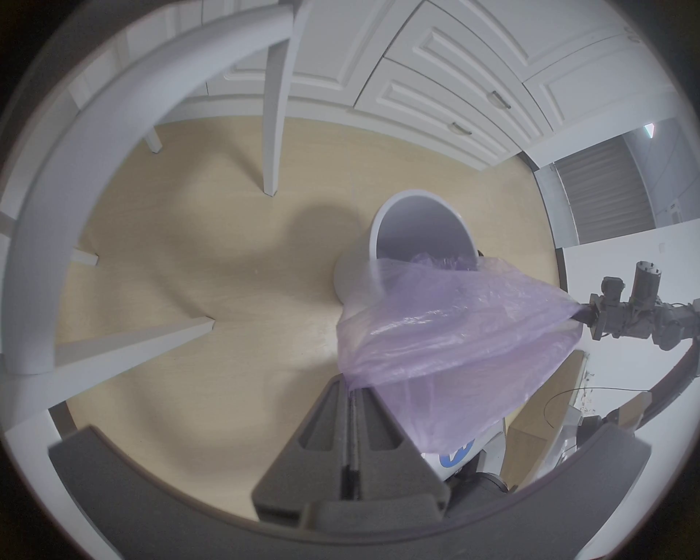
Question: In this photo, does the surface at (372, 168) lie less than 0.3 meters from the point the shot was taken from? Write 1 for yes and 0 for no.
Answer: 0

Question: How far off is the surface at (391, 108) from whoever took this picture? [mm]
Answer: 438 millimeters

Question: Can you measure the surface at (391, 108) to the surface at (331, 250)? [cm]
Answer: 47.7 centimeters

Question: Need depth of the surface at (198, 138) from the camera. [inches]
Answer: 13.5 inches

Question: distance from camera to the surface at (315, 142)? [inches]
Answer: 18.5 inches

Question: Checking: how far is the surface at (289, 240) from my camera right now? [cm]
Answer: 41.9 centimeters

